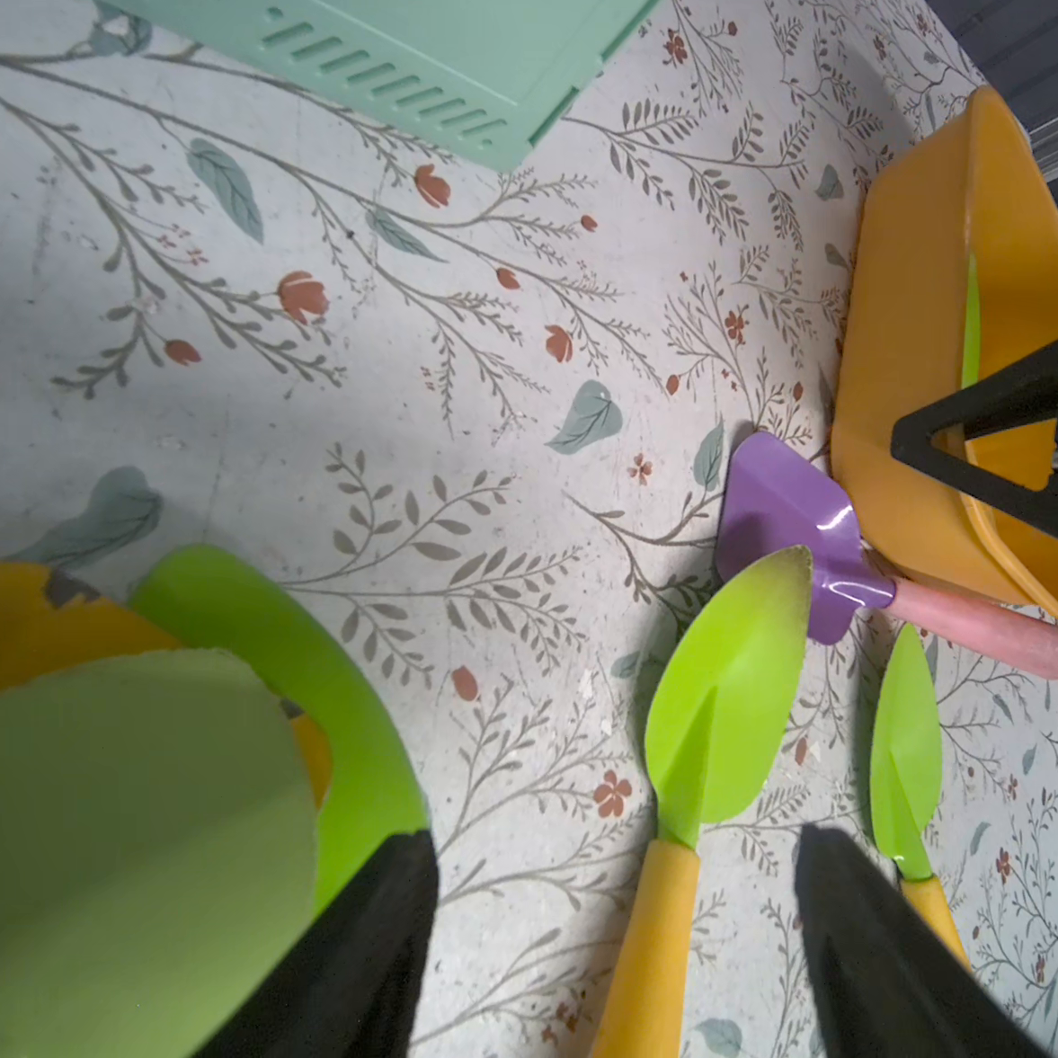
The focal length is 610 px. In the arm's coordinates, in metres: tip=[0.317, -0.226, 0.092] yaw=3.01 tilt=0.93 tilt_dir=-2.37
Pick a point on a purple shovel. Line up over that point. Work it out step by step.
Purple shovel: pixel (786, 505)
Going straight down, the gripper lands at: (414, 785)
Error right in the image ≈ 0.141 m
Error up in the image ≈ 0.086 m
Image right, in the arm's axes = (cos(yaw), sin(yaw)) = (cos(3.01), sin(3.01)) = (-0.991, 0.131)
Image up, in the arm's axes = (-sin(yaw), cos(yaw)) = (-0.131, -0.991)
Move = error right × image right + error up × image up = 0.141 × (-0.991, 0.131) + 0.086 × (-0.131, -0.991) = (-0.151, -0.067) m
Target = tip + move = (0.317, -0.226) + (-0.151, -0.067) = (0.166, -0.293) m
Distance to move = √((-0.151)² + (-0.067)²) = 0.165 m
Already lined up (within 0.02 m)? 0.165 ≥ 0.02, so no
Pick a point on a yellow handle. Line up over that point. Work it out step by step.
Yellow handle: pixel (648, 988)
Going straight down, the gripper lands at: (414, 785)
Error right in the image ≈ 0.063 m
Error up in the image ≈ -0.053 m
Image right, in the arm's axes = (cos(yaw), sin(yaw)) = (cos(3.01), sin(3.01)) = (-0.991, 0.131)
Image up, in the arm's axes = (-sin(yaw), cos(yaw)) = (-0.131, -0.991)
Move = error right × image right + error up × image up = 0.063 × (-0.991, 0.131) + (-0.053) × (-0.131, -0.991) = (-0.055, 0.061) m
Target = tip + move = (0.317, -0.226) + (-0.055, 0.061) = (0.262, -0.165) m
Distance to move = √((-0.055)² + 0.061²) = 0.082 m
Already lined up (within 0.02 m)? 0.082 ≥ 0.02, so no
